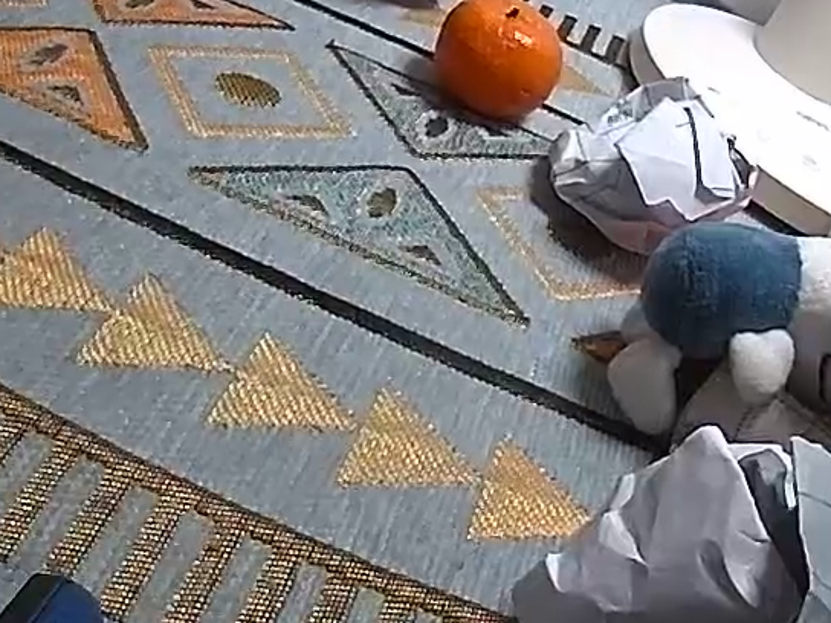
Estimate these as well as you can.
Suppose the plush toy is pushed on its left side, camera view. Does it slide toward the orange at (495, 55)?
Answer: no
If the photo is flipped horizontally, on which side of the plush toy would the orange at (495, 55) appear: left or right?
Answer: right
